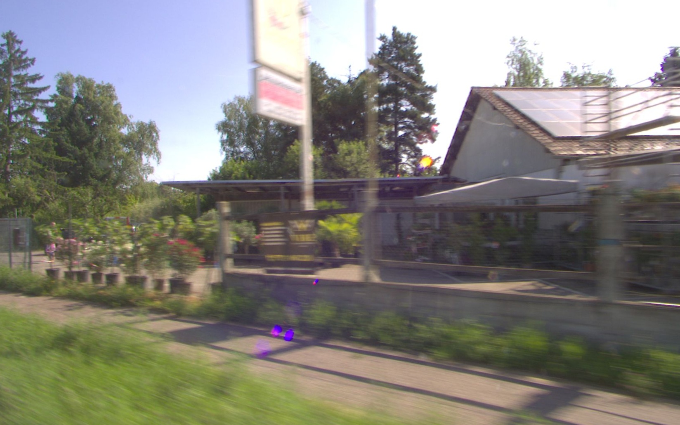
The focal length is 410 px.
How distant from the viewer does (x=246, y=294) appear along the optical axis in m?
7.25

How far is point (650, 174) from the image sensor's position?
1046 cm

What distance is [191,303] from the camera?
7383 mm

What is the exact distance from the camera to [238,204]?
2247 centimetres

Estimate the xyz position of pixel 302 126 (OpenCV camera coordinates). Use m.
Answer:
(-0.64, -1.41, 6.96)

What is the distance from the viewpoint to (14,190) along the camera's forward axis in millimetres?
33736

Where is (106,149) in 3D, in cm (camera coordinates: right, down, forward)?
(-2537, -660, 4513)

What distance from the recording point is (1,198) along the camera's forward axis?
32281 mm

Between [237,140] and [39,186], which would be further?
[237,140]

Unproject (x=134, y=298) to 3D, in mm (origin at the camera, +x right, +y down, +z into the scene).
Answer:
(-4069, 1653, 8147)

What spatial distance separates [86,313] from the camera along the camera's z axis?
754 cm

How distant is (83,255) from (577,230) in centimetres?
1375

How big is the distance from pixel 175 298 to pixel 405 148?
35.7m

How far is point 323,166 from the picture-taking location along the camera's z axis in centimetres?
3286

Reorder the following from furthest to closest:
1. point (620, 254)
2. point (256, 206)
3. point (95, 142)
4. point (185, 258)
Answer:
point (95, 142) > point (256, 206) > point (185, 258) > point (620, 254)

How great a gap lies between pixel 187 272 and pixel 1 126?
36.4 meters

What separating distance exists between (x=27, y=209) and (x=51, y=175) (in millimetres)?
3426

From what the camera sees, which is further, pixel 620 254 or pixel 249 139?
pixel 249 139

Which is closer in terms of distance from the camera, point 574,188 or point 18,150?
point 574,188

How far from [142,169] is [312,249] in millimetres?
51987

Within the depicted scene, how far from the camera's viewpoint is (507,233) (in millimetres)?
12815

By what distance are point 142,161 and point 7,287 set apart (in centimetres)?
4486

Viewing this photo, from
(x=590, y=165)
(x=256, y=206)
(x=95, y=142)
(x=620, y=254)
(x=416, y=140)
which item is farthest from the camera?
(x=95, y=142)
